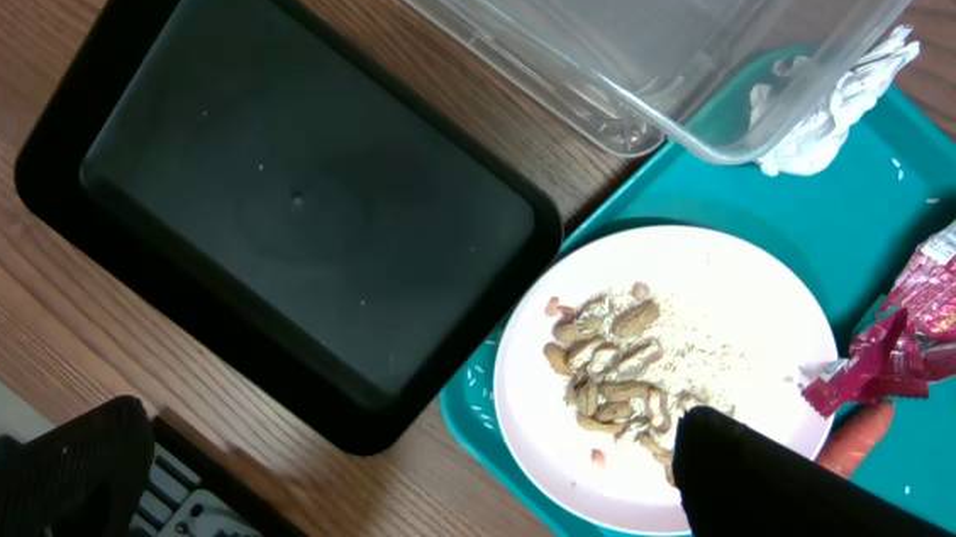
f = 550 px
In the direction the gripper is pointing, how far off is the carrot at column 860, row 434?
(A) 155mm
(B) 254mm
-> (A)
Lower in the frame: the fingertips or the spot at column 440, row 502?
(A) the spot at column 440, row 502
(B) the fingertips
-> (A)
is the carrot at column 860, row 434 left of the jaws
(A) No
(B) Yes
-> (A)
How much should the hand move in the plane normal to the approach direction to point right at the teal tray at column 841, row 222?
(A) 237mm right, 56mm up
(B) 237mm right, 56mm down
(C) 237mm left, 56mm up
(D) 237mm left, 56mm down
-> (B)
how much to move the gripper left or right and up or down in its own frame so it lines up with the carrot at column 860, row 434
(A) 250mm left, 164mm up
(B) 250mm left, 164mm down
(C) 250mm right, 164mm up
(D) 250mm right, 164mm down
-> (D)
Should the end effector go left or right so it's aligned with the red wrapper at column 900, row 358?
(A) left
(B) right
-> (B)
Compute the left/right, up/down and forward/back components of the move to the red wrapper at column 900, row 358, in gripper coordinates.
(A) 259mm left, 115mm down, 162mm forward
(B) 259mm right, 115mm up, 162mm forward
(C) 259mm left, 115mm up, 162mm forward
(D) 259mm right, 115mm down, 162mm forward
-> (D)
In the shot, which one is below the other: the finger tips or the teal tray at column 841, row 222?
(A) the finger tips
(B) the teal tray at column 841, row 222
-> (A)
